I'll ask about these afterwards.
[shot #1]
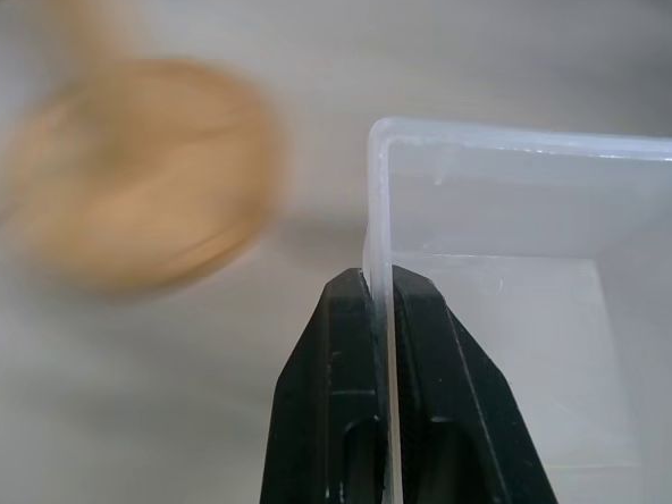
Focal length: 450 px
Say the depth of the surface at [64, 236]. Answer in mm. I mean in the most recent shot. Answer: 187
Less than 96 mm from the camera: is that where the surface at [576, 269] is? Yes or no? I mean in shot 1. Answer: No.
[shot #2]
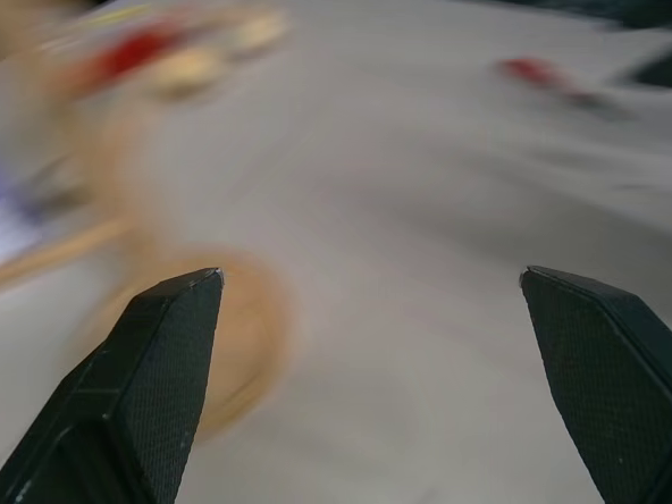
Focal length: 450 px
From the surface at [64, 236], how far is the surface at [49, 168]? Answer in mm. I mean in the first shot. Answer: 38
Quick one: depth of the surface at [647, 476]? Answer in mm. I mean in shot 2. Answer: 61
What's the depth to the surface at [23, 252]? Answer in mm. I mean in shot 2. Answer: 326
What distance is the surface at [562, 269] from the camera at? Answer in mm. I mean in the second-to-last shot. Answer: 163
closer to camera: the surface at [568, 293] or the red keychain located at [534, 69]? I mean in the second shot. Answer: surface at [568, 293]
